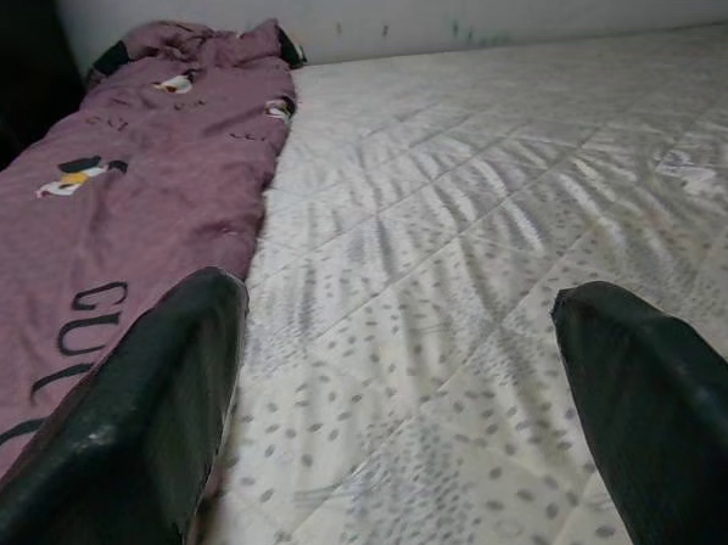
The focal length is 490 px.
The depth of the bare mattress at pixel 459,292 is 40 cm.
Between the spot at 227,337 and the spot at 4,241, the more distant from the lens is the spot at 4,241.
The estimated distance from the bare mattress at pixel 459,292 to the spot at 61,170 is 61 cm.
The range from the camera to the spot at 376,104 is 92 cm.
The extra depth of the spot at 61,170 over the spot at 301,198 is 11 cm.
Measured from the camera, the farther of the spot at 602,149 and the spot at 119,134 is the spot at 119,134.
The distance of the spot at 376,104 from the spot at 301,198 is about 42 cm.
